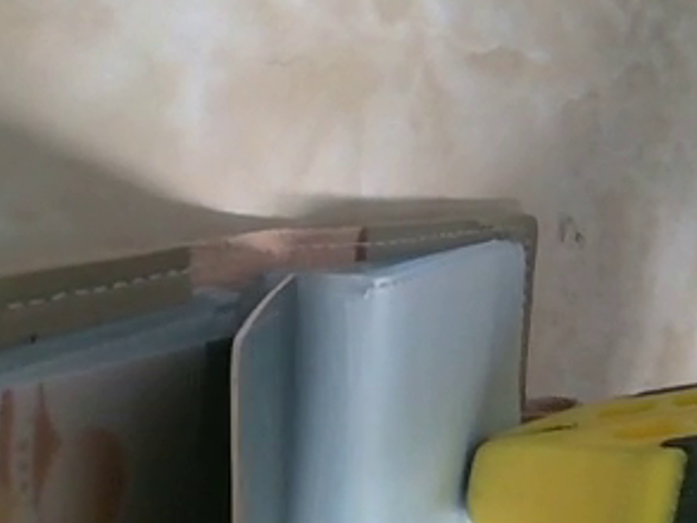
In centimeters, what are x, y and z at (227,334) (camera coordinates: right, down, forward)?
(-1.6, 0.9, 12.0)

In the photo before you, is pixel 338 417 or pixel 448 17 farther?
pixel 448 17

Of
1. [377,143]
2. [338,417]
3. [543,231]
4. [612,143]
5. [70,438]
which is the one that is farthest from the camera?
[612,143]

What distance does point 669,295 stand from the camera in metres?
0.27

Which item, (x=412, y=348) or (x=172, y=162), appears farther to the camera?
(x=412, y=348)

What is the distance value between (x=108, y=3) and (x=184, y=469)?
0.187 ft

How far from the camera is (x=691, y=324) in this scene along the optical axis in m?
0.29

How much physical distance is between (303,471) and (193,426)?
21mm

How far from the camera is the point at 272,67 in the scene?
130 mm

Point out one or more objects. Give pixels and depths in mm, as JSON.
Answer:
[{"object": "thin credit card", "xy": [255, 438], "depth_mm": 120}, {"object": "orange-patterned card", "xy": [46, 498], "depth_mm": 97}]

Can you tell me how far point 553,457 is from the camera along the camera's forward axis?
15.5cm

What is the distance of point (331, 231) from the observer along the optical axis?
14.5cm

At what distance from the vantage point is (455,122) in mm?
170

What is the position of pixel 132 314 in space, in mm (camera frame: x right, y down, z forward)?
(-26, 6, 111)

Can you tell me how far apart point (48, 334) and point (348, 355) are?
0.04 metres

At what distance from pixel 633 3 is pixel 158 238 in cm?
15.4

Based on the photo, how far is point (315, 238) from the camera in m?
0.14

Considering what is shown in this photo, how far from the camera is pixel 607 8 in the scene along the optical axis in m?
0.22
